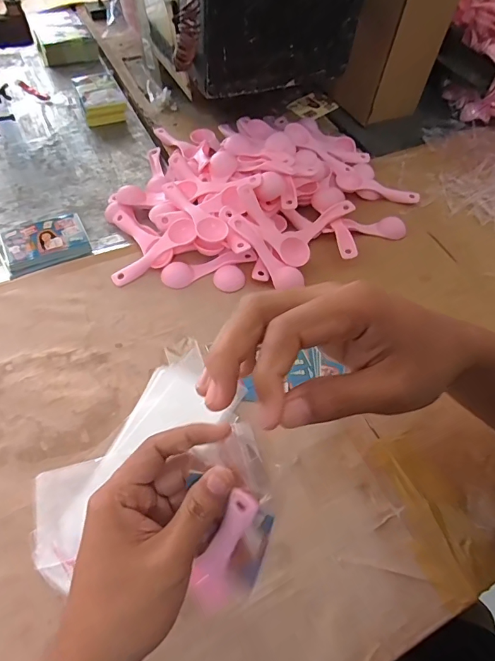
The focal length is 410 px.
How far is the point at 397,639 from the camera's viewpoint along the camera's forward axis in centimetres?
30.0

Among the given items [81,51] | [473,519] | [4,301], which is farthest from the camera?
[81,51]

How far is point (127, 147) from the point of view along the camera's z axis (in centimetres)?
62.3

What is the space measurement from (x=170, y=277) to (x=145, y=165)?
0.758ft

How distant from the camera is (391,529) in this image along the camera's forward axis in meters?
0.340

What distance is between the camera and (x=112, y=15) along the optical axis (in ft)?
2.560

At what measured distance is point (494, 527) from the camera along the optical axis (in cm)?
35.4

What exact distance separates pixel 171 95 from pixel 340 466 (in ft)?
2.093

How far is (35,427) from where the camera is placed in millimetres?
369

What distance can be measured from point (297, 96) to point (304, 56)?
236mm

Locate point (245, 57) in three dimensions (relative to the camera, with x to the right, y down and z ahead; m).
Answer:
(-0.002, -0.315, 0.478)

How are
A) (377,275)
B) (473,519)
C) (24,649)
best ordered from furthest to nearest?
(377,275) → (473,519) → (24,649)

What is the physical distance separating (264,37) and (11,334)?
0.428 meters

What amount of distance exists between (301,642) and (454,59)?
80.1cm

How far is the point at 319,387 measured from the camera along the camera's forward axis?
20.1 cm

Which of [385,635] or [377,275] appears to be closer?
[385,635]

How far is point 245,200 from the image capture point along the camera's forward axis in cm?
48.2

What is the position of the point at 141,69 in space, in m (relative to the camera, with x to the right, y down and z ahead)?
(-0.194, -0.477, 0.756)

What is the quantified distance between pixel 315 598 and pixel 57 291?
1.250ft

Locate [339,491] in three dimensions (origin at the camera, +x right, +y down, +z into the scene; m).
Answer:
(0.079, 0.138, 0.353)

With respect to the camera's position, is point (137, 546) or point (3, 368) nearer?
point (137, 546)

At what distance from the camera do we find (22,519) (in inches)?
12.92

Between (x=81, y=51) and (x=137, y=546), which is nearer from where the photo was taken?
(x=137, y=546)
